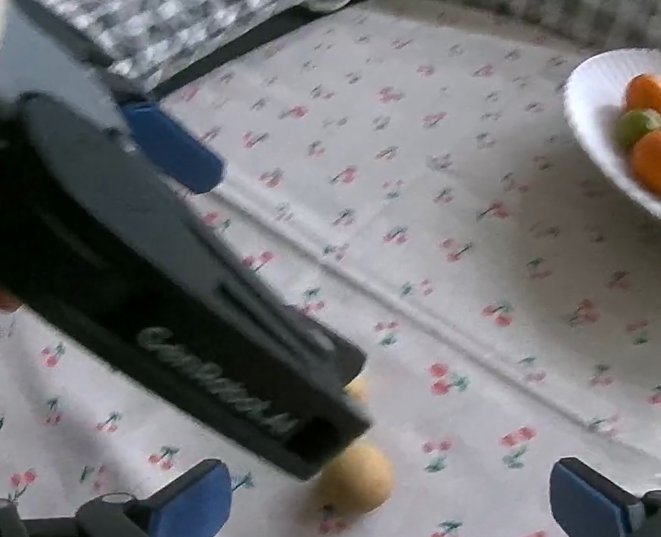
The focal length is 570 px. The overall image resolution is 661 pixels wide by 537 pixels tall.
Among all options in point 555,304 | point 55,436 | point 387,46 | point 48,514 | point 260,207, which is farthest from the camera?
point 387,46

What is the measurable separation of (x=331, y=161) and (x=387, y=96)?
0.08 meters

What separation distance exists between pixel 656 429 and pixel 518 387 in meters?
0.07

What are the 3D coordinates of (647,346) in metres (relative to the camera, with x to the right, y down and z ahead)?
(0.149, 0.034, 0.236)

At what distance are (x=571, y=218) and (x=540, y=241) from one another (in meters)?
0.03

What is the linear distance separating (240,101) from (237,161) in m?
0.07

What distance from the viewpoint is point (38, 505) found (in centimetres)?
20.6

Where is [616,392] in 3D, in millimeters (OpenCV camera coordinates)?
(126, 53, 223)

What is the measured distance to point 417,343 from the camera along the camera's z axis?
0.815 ft

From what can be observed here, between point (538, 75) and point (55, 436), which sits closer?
point (55, 436)

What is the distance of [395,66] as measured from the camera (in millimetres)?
404

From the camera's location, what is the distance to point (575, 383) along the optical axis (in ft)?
0.75

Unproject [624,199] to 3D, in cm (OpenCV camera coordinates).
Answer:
(17.2, -4.5, 30.2)

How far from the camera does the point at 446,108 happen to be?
36.5 centimetres

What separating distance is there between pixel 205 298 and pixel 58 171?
0.03 meters

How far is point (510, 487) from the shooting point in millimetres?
201

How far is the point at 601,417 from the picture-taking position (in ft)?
0.71

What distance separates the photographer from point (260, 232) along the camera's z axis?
0.30m

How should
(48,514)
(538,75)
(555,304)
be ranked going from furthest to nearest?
(538,75) > (555,304) > (48,514)

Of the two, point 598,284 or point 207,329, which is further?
point 598,284

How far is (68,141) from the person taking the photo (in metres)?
0.09

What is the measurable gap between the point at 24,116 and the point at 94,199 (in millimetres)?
17
